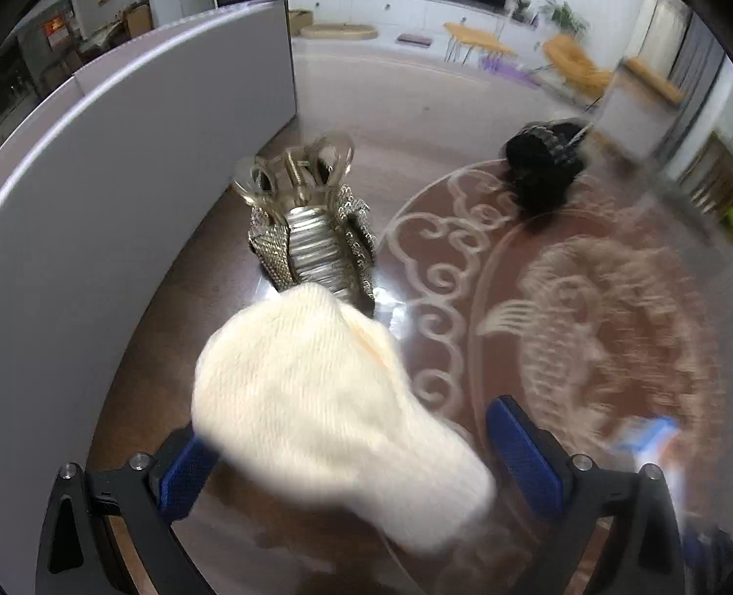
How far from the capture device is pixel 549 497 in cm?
5.5

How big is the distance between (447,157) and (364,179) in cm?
6.3

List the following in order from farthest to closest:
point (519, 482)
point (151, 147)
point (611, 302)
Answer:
1. point (611, 302)
2. point (151, 147)
3. point (519, 482)

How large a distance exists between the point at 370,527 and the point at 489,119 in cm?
29.7

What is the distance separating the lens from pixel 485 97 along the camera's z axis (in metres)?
0.239

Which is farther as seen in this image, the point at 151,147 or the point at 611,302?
the point at 611,302

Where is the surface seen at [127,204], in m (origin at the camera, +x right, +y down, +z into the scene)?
(-0.105, -0.043, 0.097)

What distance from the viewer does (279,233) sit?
0.375 feet

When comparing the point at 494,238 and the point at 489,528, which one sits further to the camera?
the point at 494,238

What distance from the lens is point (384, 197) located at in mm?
161

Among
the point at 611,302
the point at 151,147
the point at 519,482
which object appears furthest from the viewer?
the point at 611,302

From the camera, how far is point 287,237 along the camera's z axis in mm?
115

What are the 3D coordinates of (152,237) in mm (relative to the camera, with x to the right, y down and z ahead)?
(-106, -32, 120)

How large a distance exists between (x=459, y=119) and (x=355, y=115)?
0.281 ft

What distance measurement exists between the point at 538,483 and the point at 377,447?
0.050 metres

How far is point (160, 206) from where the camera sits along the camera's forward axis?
11.8 cm

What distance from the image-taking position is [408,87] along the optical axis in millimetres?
233

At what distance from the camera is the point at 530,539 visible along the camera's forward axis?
8.5 cm

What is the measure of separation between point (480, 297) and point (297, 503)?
0.396ft

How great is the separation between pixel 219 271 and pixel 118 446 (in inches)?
4.11

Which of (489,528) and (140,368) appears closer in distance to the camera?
(489,528)

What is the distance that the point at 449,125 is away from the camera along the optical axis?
203 millimetres

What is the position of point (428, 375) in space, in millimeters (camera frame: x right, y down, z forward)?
(26, 32, 118)
